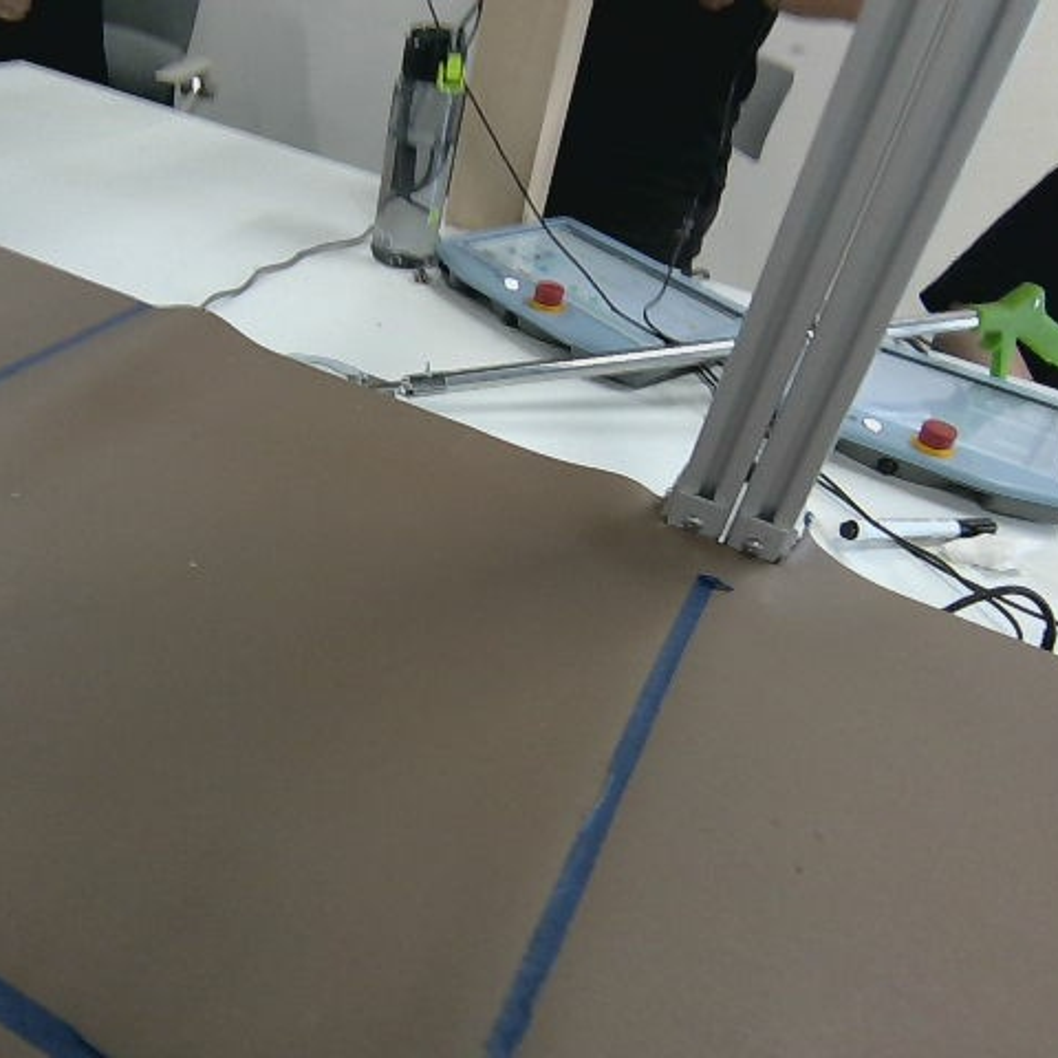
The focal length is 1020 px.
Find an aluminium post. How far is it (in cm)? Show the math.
Pixel: (836, 287)
Endpoints: (780, 229), (905, 285)
Size in pixels = sqrt((905 - 780)^2 + (285 - 229)^2) = 137 px
Real size: about 5.8 cm
Depth = focal length * real size / size in pixels = 1020 * 5.8 / 137 = 43.2 cm
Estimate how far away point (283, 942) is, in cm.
32.6
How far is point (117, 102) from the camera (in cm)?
141.1
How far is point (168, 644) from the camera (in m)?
0.425
